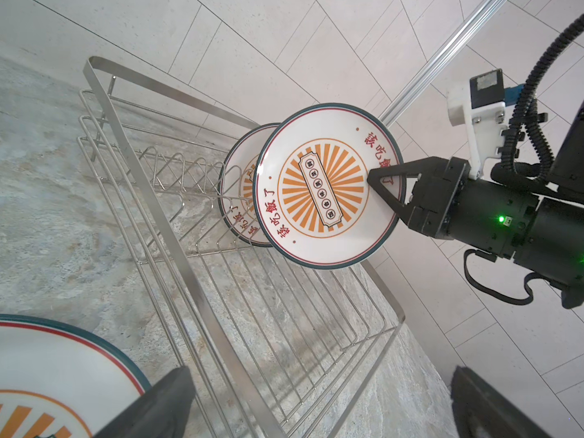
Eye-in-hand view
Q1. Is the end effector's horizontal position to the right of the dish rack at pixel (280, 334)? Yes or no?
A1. Yes.

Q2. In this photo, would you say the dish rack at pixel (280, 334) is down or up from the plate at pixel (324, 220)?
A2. Down.

